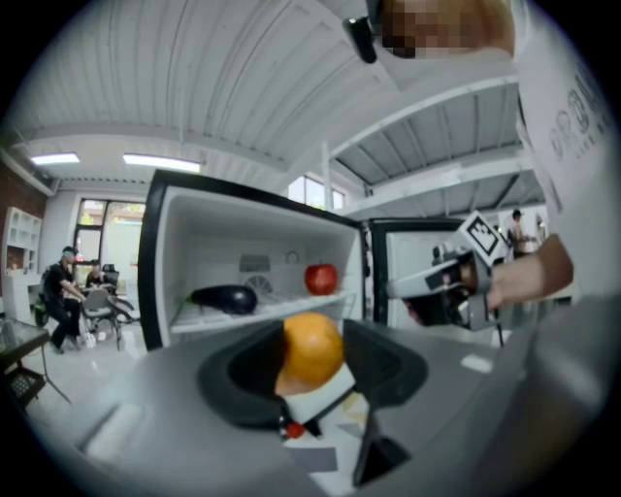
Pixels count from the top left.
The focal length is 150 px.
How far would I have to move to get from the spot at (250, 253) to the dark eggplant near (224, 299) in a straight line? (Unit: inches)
8.3 inches
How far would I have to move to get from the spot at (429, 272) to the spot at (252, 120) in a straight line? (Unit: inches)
87.7 inches
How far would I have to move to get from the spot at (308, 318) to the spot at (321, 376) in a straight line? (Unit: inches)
1.7 inches
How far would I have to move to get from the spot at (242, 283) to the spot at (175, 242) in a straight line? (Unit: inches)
8.7 inches
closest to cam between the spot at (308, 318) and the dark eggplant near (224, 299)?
the spot at (308, 318)
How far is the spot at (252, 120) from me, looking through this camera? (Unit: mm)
1405 millimetres
